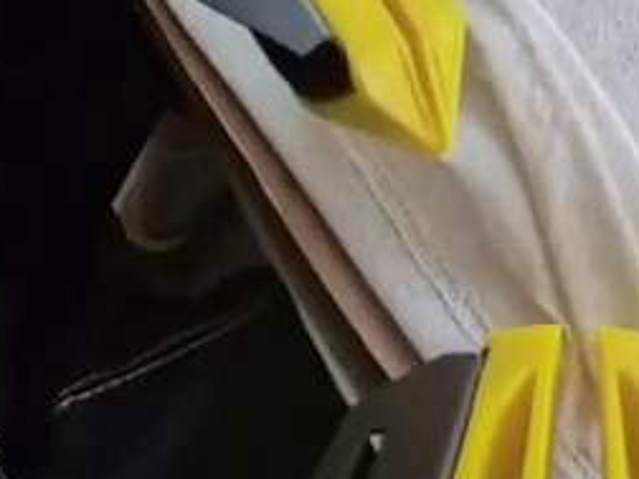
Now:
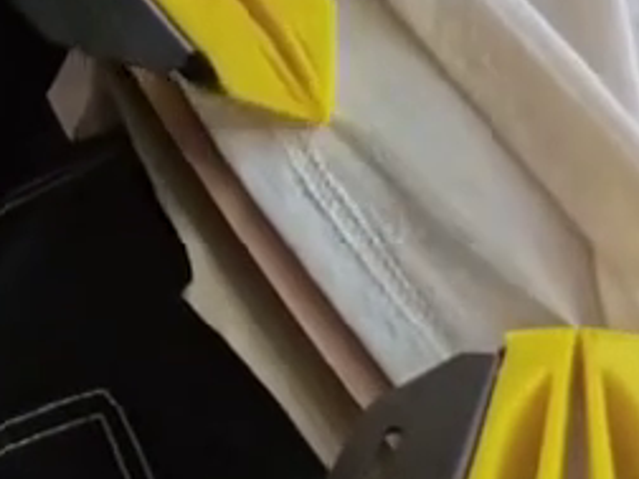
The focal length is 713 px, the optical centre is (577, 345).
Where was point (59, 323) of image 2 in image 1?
out of view
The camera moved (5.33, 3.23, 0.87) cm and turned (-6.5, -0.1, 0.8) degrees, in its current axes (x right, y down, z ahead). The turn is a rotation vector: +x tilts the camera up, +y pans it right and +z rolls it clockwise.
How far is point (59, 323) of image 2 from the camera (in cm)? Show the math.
In image 1: out of view, so can't triangulate
Estimated depth ≈ 18.0 cm
